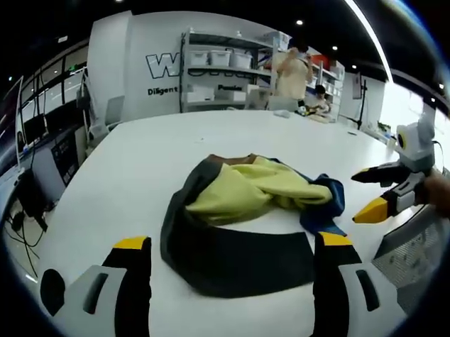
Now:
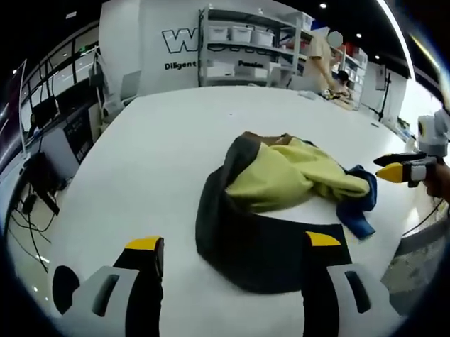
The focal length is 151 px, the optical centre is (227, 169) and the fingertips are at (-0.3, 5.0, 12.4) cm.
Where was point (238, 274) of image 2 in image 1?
[199, 280]
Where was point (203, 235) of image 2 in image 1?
[164, 247]
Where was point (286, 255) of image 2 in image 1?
[244, 262]
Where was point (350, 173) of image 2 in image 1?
[314, 182]
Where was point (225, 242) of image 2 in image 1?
[183, 250]
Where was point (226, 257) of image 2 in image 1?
[186, 265]
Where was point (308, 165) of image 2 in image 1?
[266, 180]
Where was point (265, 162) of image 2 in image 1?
[223, 180]
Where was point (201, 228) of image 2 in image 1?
[163, 240]
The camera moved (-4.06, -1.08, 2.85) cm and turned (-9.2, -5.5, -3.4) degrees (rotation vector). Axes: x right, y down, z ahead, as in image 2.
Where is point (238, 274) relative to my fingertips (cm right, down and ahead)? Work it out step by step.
Match in image 1: (199, 280)
Lens distortion: too large to triangulate
Depth by eye ≈ 13.4 cm
Right of the camera ≈ 1.2 cm
Down from the camera ≈ 11.3 cm
From the fingertips = (right, down, depth) - fingertips = (1.2, 11.3, 13.4) - (-0.3, 5.0, 12.4) = (1.5, 6.3, 1.0) cm
Between the fingers? no
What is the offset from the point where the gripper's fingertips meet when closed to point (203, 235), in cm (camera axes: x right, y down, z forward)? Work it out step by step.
Match in image 1: (164, 247)
Lens distortion: too large to triangulate
Depth by eye ≈ 14.9 cm
Right of the camera ≈ -2.6 cm
Down from the camera ≈ 7.1 cm
From the fingertips = (right, down, depth) - fingertips = (-2.6, 7.1, 14.9) - (-0.3, 5.0, 12.4) = (-2.3, 2.1, 2.5) cm
Between the fingers? no
